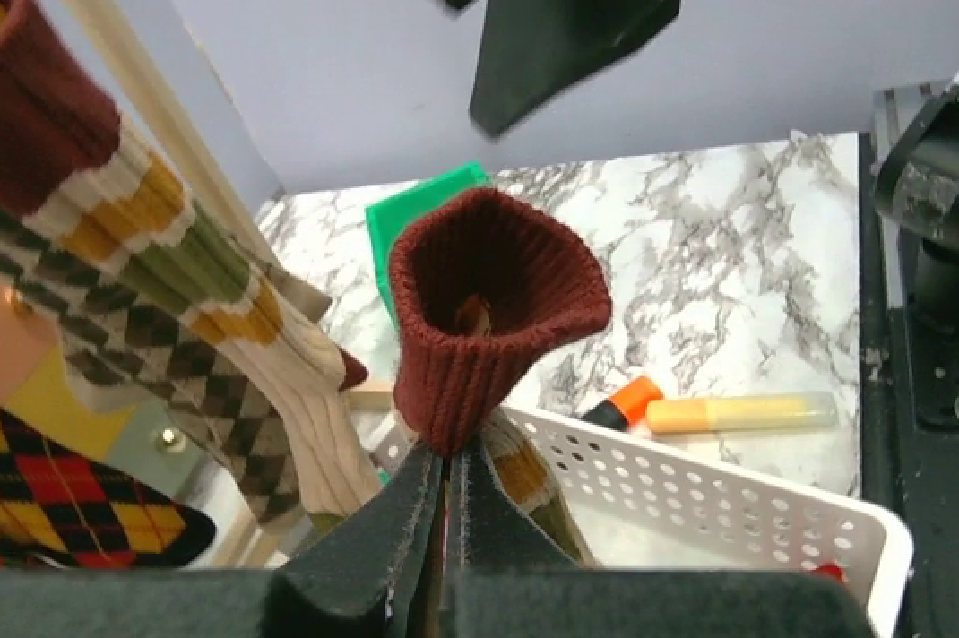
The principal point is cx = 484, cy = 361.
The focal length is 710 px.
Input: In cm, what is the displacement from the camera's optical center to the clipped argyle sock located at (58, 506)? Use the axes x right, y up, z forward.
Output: (-25.6, -8.7, 41.8)
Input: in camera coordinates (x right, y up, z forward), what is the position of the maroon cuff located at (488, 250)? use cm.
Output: (0.1, 2.1, 13.3)
